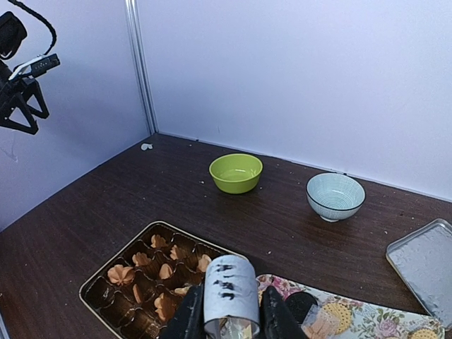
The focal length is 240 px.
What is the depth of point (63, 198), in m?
0.542
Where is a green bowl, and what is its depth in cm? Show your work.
Position in the image: (236, 172)
Opposite edges: (210, 173), (260, 173)
Apparent size = 260 - 210 = 50 px
True size ≈ 10.6 cm
Distance from the camera = focal length · true size / apparent size = 240 · 10.6 / 50 = 50.9 cm
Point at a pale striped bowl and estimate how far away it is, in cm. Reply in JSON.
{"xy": [336, 195], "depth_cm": 43.7}
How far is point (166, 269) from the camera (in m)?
0.308
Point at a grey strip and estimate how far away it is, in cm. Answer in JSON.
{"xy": [135, 31], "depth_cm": 70.2}
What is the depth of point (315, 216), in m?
0.432
